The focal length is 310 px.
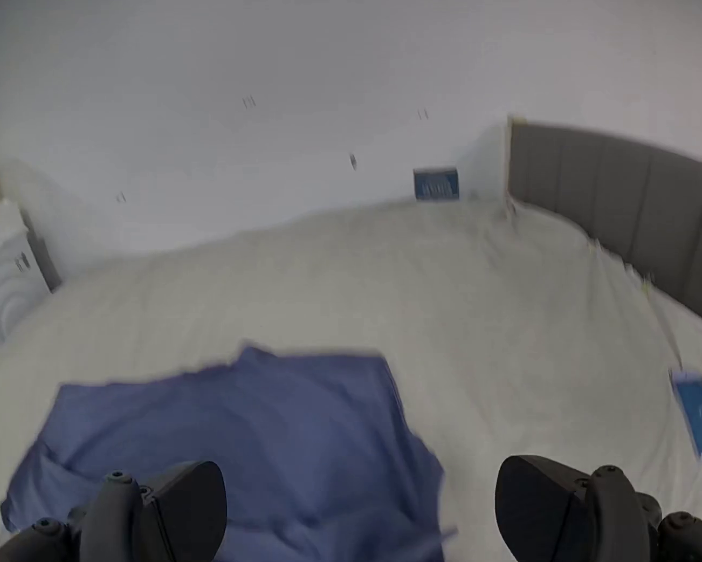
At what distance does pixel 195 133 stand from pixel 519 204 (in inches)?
44.69

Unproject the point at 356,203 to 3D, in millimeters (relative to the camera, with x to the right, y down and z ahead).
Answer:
(18, -296, 1154)

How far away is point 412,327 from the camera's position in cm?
46.8

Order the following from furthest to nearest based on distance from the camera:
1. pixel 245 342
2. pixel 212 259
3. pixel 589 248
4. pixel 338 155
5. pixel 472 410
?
pixel 338 155 > pixel 212 259 > pixel 589 248 > pixel 245 342 > pixel 472 410

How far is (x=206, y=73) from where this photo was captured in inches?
34.32

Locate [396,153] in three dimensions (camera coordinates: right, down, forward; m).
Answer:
(0.161, -0.475, 1.078)

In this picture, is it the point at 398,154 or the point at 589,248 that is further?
the point at 398,154

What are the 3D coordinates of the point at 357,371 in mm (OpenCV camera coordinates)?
(8, 118, 386)

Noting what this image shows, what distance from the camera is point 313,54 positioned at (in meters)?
0.89

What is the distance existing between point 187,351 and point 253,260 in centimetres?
36.5

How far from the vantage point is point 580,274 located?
0.51 metres

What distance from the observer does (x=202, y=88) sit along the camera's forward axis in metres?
0.90

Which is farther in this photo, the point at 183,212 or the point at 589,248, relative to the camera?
the point at 183,212

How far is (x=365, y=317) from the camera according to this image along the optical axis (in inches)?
19.85

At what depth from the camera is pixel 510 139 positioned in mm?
957

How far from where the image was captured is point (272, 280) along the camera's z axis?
0.67 m

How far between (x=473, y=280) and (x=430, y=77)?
84.0 cm

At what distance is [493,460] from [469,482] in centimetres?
3.7

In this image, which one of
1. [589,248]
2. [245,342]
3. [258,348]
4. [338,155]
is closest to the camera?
[258,348]

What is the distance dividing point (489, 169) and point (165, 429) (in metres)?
1.30

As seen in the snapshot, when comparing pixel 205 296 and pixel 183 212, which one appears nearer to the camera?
pixel 205 296

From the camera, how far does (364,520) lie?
0.22 m

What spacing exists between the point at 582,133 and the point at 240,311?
0.93m
